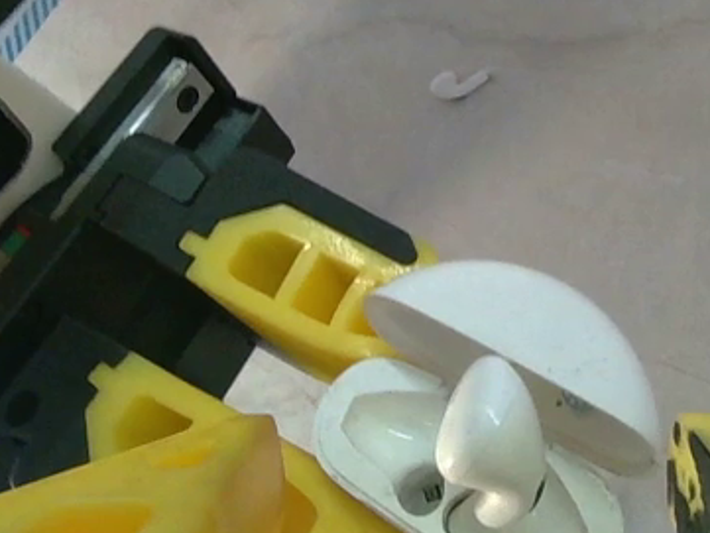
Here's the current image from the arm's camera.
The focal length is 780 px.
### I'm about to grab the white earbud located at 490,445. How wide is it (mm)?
Around 14 mm.

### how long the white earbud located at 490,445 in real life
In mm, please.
Around 23 mm.

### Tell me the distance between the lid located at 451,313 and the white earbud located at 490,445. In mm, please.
Around 19 mm.

